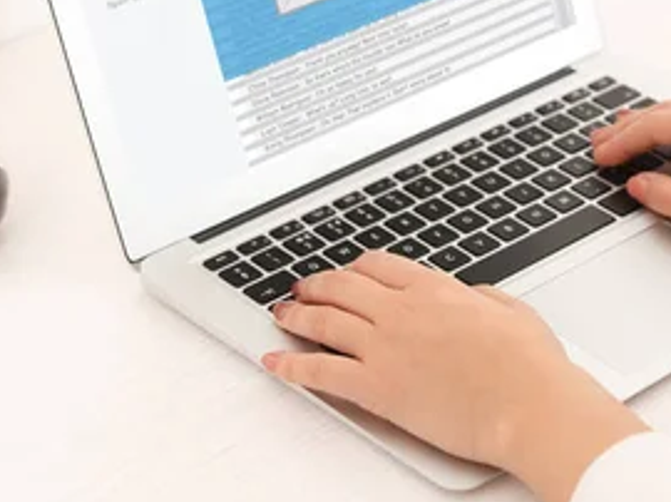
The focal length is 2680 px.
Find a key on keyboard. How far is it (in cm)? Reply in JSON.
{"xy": [535, 247], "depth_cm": 127.6}
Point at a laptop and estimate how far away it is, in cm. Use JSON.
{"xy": [361, 41], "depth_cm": 133.8}
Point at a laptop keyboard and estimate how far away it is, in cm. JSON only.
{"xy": [470, 202], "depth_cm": 130.4}
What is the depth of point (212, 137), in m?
1.283
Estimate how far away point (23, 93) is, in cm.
143.5
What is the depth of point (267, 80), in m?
1.303
